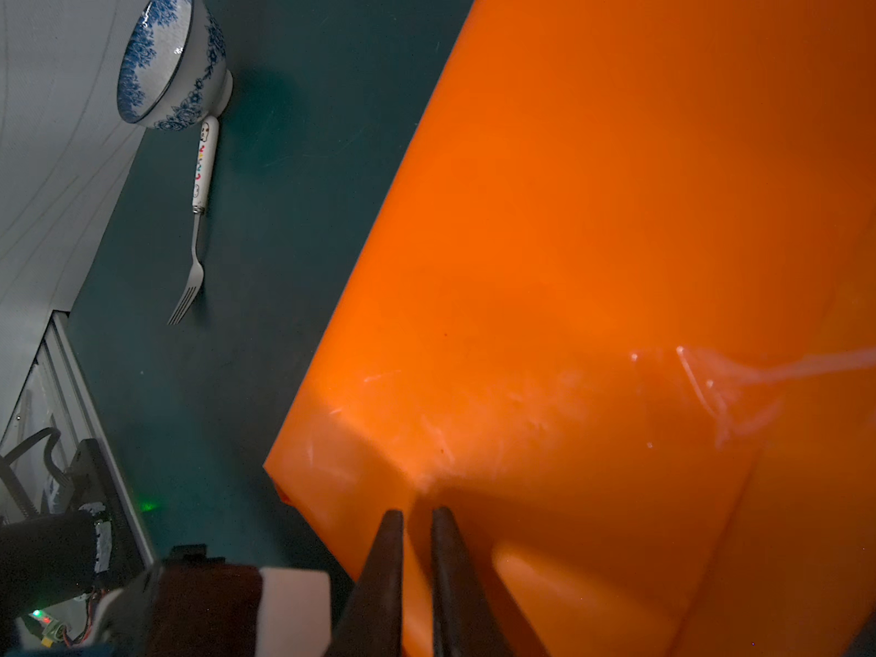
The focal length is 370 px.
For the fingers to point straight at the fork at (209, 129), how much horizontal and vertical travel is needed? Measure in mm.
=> 180 left and 80 up
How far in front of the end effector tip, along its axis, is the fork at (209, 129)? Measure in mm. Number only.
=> 309
